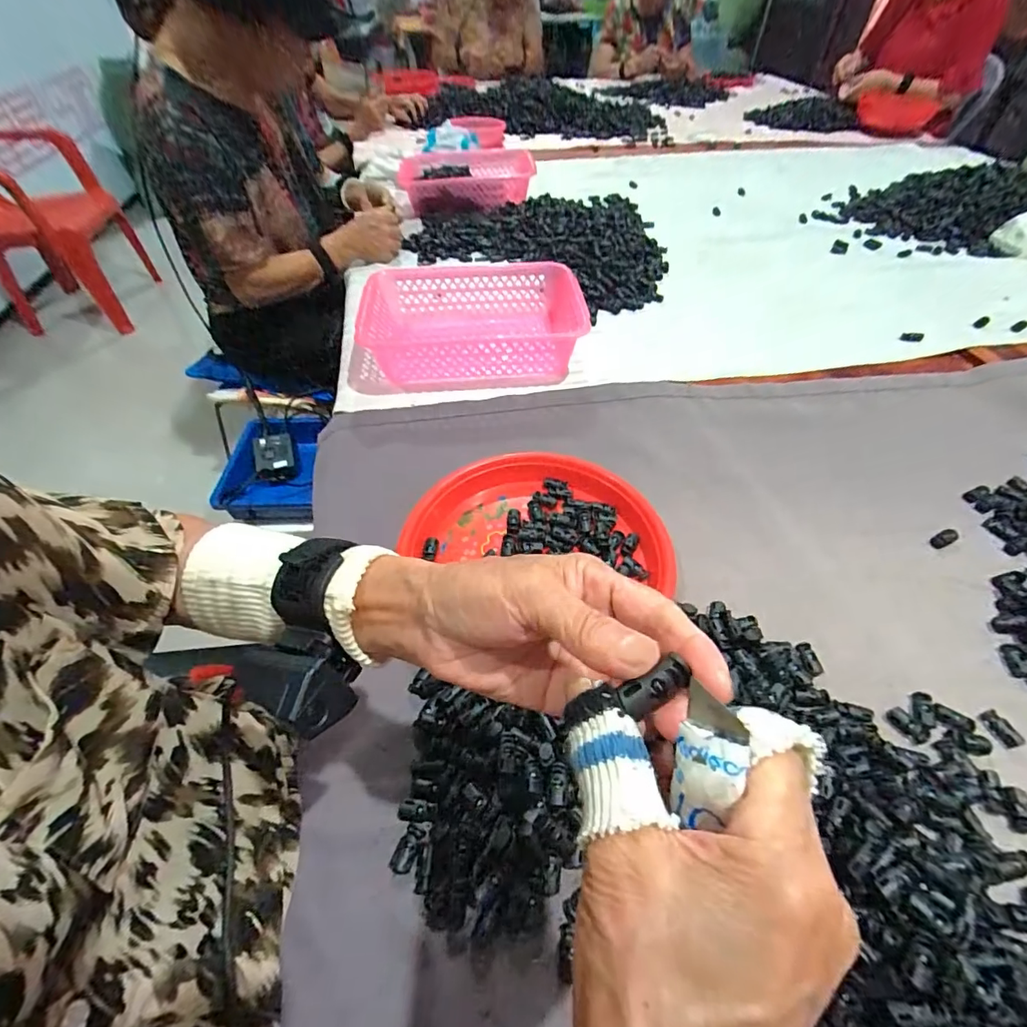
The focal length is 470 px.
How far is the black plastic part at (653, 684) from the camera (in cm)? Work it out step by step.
Opposite edges: (621, 709), (687, 665)
True span: about 2.7 cm
Apparent span = sqrt((687 - 621)^2 + (709 - 665)^2) = 79 px
Depth = focal length * true span / apparent span = 470 * 2.7 / 79 = 16.1 cm
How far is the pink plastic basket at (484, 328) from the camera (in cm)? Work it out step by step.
Opposite edges: (353, 332), (590, 321)
True span: about 35.1 cm
Apparent span = sqrt((590 - 353)^2 + (332 - 321)^2) = 237 px
Depth = focal length * true span / apparent span = 470 * 35.1 / 237 = 69.6 cm
